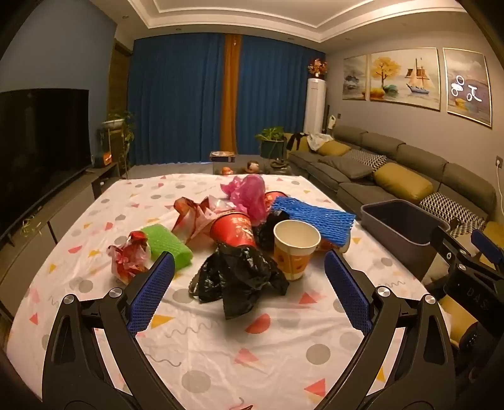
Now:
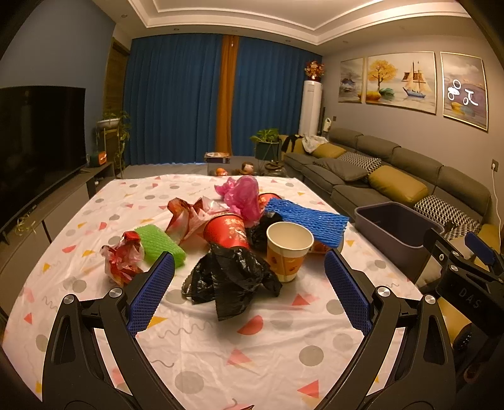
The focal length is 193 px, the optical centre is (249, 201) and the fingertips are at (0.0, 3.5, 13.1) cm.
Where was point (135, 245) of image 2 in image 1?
[141, 244]
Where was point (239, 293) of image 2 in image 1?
[246, 292]
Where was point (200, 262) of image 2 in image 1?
[207, 261]
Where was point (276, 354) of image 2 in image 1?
[283, 353]
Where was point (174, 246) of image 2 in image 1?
[181, 245]
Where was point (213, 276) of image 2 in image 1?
[220, 275]
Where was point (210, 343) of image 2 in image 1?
[218, 342]
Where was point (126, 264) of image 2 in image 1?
[133, 264]
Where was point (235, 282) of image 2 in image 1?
[242, 281]
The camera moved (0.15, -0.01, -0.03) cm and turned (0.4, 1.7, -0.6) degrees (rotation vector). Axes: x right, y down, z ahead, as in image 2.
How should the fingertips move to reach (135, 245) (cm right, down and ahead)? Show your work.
Match in image 1: (141, 244)
Lens distortion: too large to triangulate
Estimated depth ≈ 25.5 cm
Right of the camera ≈ -17.7 cm
Down from the camera ≈ 6.8 cm
Offset = (right, down, depth) - fingertips = (-17.7, 6.8, 25.5) - (0.0, 3.5, 13.1) = (-17.7, 3.3, 12.4) cm
Between the fingers? no
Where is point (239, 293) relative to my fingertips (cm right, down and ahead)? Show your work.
Match in image 1: (246, 292)
Lens distortion: small
Without the rotation = (246, 292) rotated by (-0.4, -1.7, 0.6) degrees = (239, 294)
Parallax in y = 294 - 293 = 1 px, too small to triangulate
Estimated depth ≈ 20.4 cm
Right of the camera ≈ -1.1 cm
Down from the camera ≈ 10.6 cm
Offset = (right, down, depth) - fingertips = (-1.1, 10.6, 20.4) - (0.0, 3.5, 13.1) = (-1.1, 7.1, 7.3) cm
Between the fingers? no
